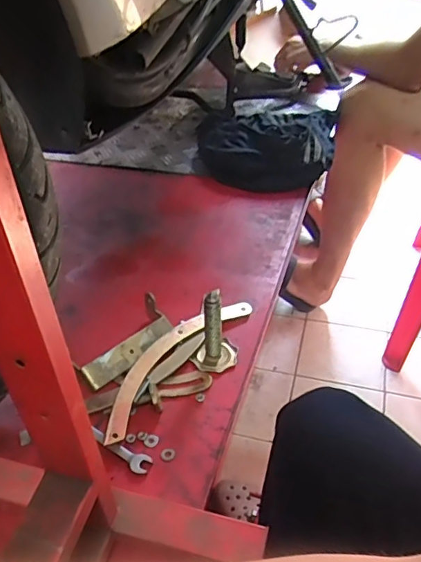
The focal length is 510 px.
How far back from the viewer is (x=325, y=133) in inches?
39.34

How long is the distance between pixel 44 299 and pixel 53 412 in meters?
0.083

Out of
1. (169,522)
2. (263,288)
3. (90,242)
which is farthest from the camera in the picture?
(90,242)

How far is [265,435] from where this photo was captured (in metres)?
1.079

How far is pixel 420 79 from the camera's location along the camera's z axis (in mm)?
998

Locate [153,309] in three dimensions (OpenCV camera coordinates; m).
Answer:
(-0.071, 0.037, 0.630)

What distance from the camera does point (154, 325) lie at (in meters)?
0.604

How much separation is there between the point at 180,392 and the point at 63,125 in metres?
0.321

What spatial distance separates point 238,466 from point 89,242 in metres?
0.554

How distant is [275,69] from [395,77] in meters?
0.370

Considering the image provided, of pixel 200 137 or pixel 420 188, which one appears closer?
pixel 200 137

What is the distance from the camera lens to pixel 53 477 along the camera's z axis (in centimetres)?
34.7

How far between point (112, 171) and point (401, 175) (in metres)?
0.822

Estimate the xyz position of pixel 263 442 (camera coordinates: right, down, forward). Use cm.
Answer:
(11.4, 34.8, 106.5)

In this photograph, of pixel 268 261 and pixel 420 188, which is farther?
pixel 420 188

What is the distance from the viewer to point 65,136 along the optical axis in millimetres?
596

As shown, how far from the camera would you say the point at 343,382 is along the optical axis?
1.214m

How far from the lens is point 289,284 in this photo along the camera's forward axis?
4.447ft

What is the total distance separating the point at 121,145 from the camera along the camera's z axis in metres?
1.068

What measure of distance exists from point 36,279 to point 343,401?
0.346 metres

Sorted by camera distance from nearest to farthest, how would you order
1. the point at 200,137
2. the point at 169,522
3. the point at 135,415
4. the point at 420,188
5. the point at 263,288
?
the point at 169,522 → the point at 135,415 → the point at 263,288 → the point at 200,137 → the point at 420,188

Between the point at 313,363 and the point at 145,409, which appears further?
the point at 313,363

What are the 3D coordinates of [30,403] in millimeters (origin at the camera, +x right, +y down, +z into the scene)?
(-110, 75, 297)
